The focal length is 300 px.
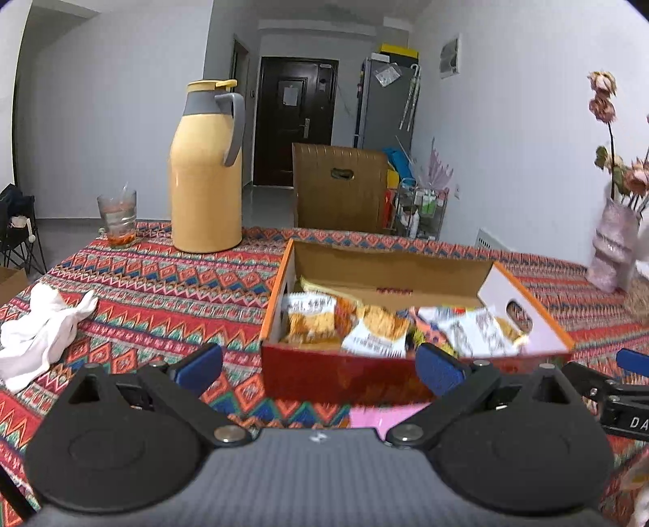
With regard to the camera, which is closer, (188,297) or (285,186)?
(188,297)

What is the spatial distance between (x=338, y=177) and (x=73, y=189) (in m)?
3.058

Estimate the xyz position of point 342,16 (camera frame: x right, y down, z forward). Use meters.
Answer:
(0.306, -3.433, 3.004)

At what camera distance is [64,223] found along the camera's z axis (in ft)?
8.327

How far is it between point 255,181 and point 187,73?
2.606 meters

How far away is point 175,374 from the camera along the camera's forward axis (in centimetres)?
9.6

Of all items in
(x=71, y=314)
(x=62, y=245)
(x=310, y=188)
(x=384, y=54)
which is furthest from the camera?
(x=384, y=54)

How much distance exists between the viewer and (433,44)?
2.009 m

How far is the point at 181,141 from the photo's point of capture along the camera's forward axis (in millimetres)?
440

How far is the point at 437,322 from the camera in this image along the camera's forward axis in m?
0.323

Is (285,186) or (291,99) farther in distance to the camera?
(285,186)

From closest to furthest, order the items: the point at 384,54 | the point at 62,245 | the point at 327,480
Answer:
1. the point at 327,480
2. the point at 62,245
3. the point at 384,54

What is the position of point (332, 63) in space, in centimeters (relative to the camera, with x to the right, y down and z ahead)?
(19.0, -315.3, 382.2)

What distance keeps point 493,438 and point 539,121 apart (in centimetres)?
143.6

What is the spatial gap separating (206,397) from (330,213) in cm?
97.0

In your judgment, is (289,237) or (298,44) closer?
(289,237)

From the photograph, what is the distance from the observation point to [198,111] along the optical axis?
0.430 m

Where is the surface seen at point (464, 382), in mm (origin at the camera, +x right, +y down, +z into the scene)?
(45, 34, 82)

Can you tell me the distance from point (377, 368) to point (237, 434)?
0.601 feet

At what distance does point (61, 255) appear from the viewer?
75.67 inches

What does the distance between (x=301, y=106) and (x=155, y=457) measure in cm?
482.3

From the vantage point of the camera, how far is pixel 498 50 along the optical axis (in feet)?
3.656

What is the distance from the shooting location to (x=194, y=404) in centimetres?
7.0
